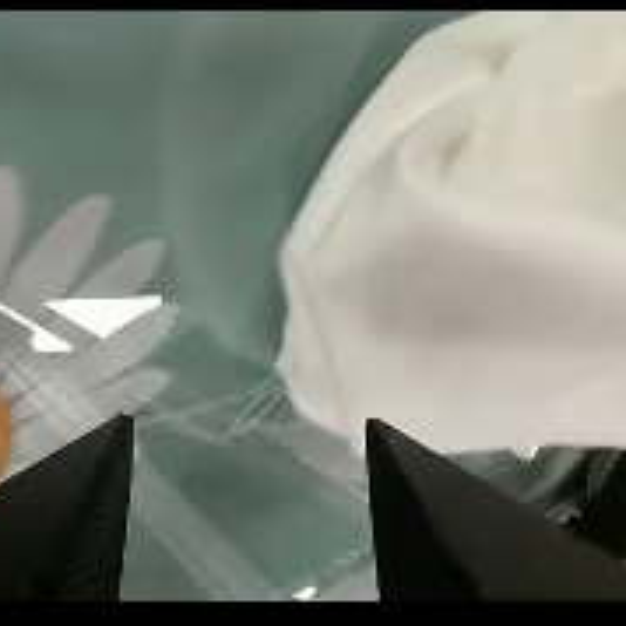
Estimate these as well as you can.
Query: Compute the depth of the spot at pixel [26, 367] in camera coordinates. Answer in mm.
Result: 169 millimetres or so.
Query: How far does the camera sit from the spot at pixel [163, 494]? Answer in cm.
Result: Looks like 23.4 centimetres.
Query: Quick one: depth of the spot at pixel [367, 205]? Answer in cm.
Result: The depth is 23.4 centimetres.
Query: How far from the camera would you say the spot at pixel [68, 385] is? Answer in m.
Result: I'd estimate 0.181 metres.
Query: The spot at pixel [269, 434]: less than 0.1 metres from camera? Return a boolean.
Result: false
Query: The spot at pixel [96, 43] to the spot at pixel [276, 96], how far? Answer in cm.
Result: It comes to 5.1 centimetres.
